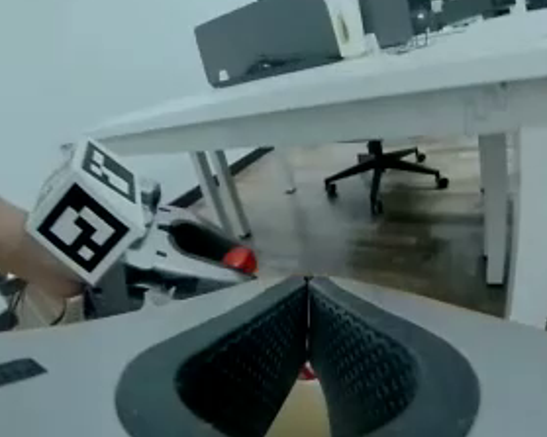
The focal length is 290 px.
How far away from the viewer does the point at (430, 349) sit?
roughly 7.0 cm

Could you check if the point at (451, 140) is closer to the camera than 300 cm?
yes

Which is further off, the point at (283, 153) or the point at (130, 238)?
the point at (283, 153)

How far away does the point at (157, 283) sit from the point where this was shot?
roughly 25.2 cm

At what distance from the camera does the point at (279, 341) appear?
roughly 10.6 cm

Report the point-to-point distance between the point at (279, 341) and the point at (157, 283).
roughly 17.5 cm

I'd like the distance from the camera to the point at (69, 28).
roughly 127.8 cm

